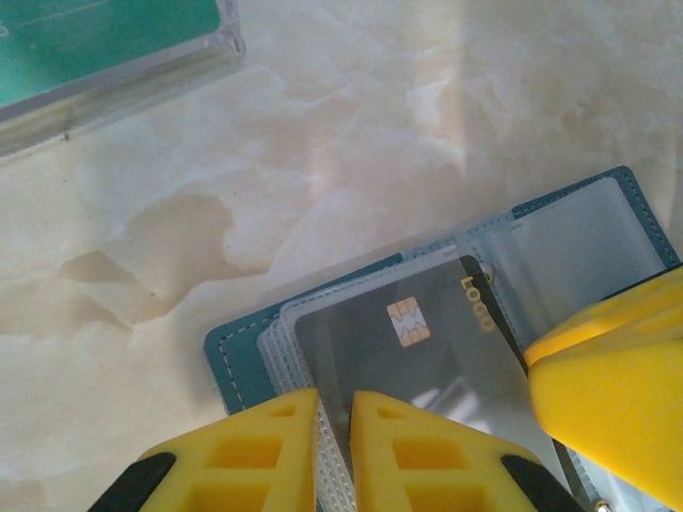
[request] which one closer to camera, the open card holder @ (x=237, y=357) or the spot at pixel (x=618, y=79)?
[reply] The open card holder @ (x=237, y=357).
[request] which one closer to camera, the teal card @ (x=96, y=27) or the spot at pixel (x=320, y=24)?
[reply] The teal card @ (x=96, y=27).
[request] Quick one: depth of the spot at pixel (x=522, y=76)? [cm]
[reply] 15.8 cm.
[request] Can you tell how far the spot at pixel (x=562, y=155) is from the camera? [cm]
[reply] 15.4 cm.
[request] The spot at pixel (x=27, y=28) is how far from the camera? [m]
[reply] 0.086 m.
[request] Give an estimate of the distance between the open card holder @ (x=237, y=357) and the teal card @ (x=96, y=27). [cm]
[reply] 8.1 cm.
